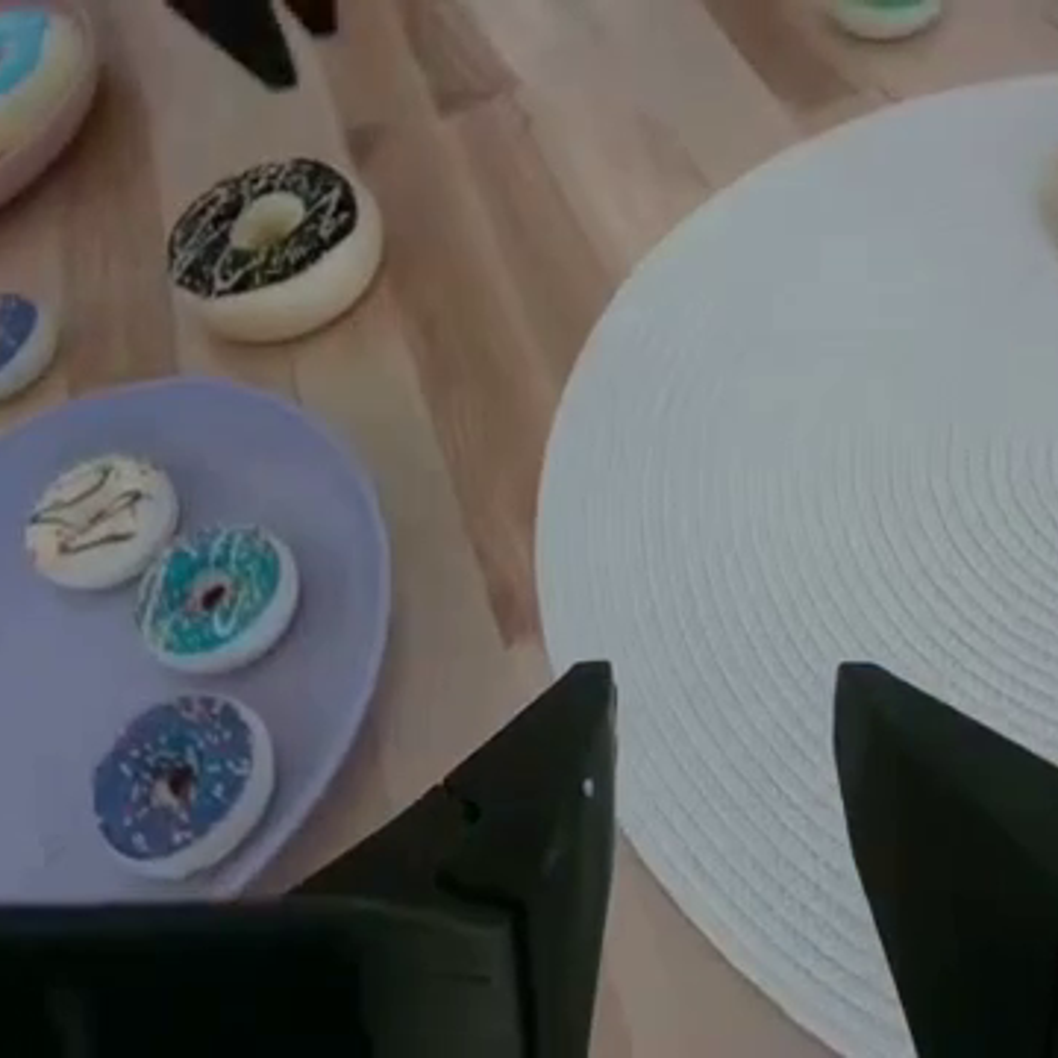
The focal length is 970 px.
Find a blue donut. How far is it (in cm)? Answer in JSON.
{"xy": [183, 765], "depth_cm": 26.1}
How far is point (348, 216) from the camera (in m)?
0.36
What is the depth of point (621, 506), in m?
0.30
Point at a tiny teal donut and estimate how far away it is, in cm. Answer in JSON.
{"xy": [216, 598], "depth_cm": 28.8}
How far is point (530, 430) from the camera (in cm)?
32.5
